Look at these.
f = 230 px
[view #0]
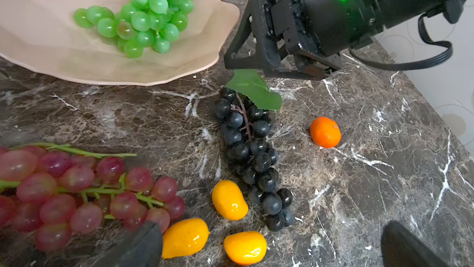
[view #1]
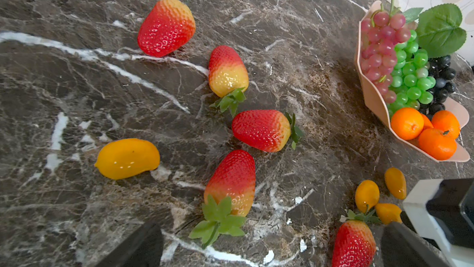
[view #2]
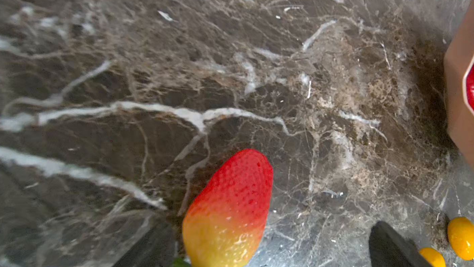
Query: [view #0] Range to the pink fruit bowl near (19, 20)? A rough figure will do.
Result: Roughly 21 cm from the viewpoint.
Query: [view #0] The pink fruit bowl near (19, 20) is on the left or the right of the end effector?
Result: Easy: left.
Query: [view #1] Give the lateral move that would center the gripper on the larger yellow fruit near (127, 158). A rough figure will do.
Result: Close to 10 cm left.
